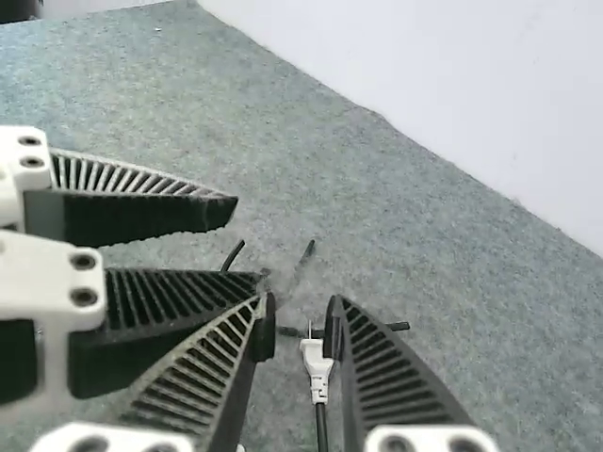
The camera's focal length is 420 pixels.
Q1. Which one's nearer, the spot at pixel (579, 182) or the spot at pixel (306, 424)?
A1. The spot at pixel (306, 424)

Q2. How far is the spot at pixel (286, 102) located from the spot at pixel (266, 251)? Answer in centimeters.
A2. Around 23.0 cm

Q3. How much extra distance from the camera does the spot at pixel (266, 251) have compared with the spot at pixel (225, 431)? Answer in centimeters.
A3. Around 25.7 cm

